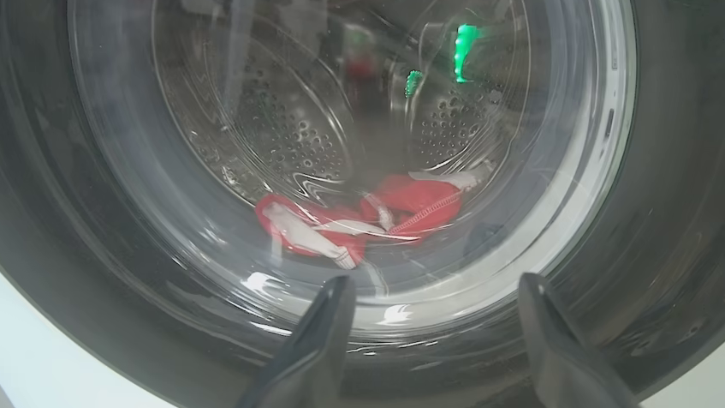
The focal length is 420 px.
How far is the surface at (32, 348) away from the surface at (43, 7)?
Answer:
The surface at (32, 348) and the surface at (43, 7) are 26.7 cm apart.
Camera distance of the surface at (27, 336)?
Answer:
Looking through the camera, the surface at (27, 336) is about 36.1 cm away.
The surface at (27, 336) is how far from the surface at (187, 168)?
Answer:
As the crow flies, the surface at (187, 168) to the surface at (27, 336) is 19.1 cm.
Camera-wise, the surface at (187, 168) or the surface at (43, 7), which is closer?
Answer:
Weighing the surface at (187, 168) against the surface at (43, 7) for camera distance, the nearer is the surface at (43, 7).
What's the range from the camera to the surface at (127, 69)?
Answer:
The camera sees the surface at (127, 69) at a depth of 29.8 cm.
Tell me if the surface at (525, 141) is farther away than the surface at (273, 186).
Answer:
No.
